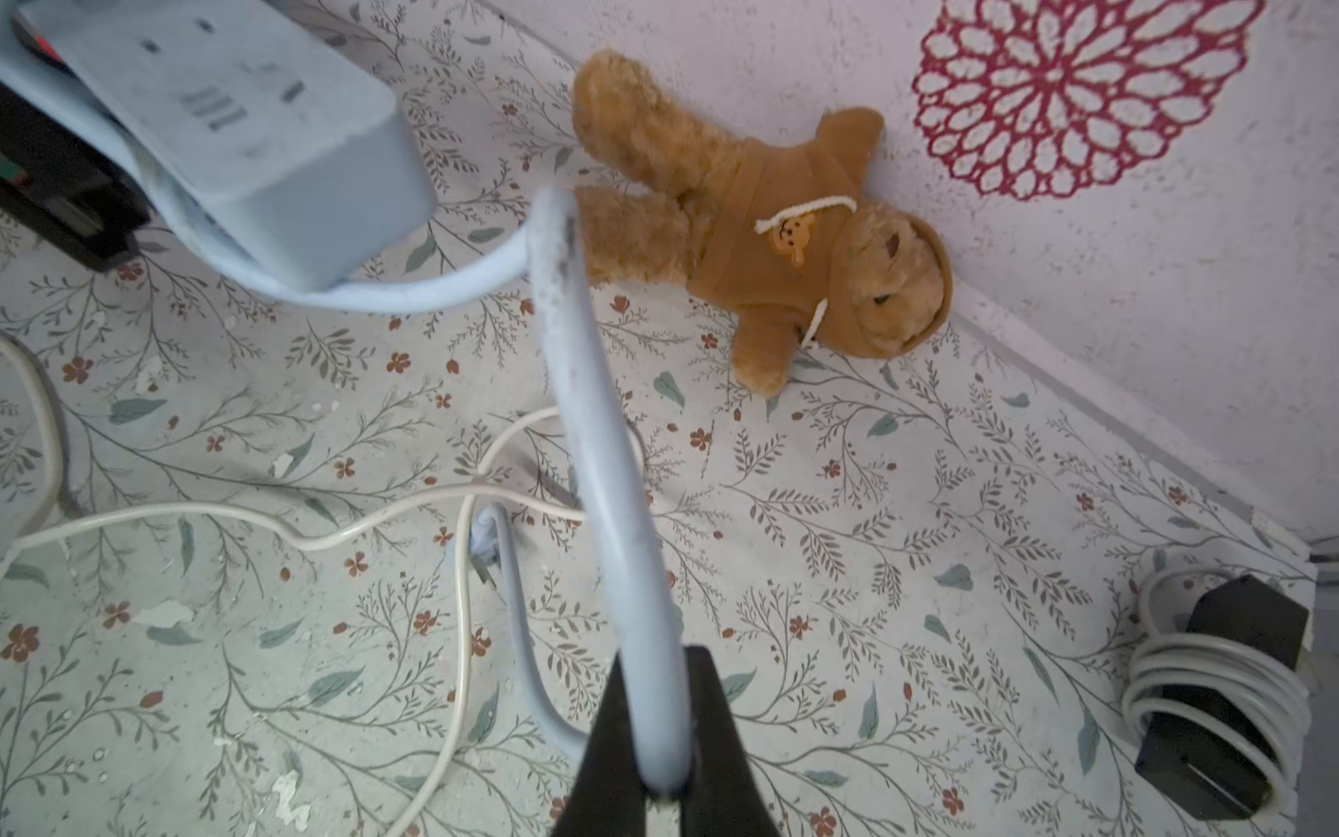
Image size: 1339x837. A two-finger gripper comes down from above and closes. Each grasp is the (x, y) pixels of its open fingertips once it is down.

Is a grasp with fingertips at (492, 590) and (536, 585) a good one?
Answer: Yes

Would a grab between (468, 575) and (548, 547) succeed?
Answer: Yes

